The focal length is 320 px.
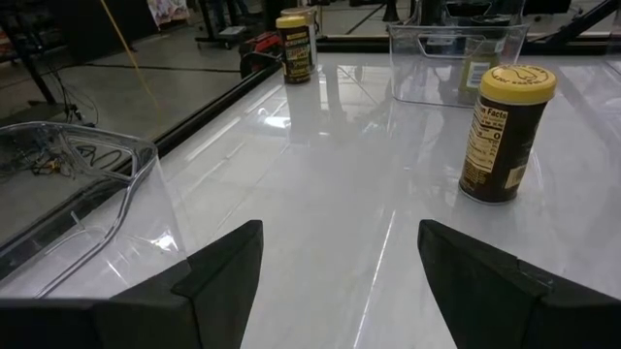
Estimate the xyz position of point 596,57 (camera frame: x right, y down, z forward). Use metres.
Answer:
(0.497, -0.212, 0.547)

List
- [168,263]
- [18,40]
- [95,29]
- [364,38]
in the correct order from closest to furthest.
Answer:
[168,263], [364,38], [18,40], [95,29]

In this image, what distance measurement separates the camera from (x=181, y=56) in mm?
4056

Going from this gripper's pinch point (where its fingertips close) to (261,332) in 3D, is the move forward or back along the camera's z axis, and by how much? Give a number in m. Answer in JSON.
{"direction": "forward", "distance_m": 0.097}

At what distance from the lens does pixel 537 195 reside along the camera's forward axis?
282mm

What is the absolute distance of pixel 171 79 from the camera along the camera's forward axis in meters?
3.37

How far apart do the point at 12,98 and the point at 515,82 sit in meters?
4.40

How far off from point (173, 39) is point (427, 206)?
554.2 cm

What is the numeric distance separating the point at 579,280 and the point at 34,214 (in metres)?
0.50

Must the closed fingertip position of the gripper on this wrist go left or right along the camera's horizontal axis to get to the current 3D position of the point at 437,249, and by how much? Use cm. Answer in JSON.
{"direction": "right", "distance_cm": 2.6}

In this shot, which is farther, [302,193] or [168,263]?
[302,193]

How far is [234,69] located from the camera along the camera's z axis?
340.0 centimetres

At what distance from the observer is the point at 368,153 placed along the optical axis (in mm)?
364

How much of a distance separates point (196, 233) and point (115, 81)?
4.05 m

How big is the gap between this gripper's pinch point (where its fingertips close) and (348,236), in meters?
0.16

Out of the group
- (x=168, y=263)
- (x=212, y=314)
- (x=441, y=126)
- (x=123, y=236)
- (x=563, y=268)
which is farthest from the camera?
(x=441, y=126)

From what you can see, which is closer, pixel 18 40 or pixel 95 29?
pixel 18 40

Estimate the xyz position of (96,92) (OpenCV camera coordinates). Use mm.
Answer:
(-2292, -906, 3289)

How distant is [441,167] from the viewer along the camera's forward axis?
0.33 metres

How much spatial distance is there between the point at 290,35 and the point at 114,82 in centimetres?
378.3

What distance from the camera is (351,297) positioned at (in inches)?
8.69

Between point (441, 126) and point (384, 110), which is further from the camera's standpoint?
point (384, 110)

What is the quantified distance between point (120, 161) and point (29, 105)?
367.3 centimetres

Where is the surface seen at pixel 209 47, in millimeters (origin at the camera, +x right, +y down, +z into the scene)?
(-1423, -1780, 4270)

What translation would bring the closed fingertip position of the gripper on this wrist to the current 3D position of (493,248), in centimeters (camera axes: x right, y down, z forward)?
(3.6, -0.1, -2.9)

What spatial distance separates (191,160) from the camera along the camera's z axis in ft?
1.28

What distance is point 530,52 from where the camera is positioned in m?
0.60
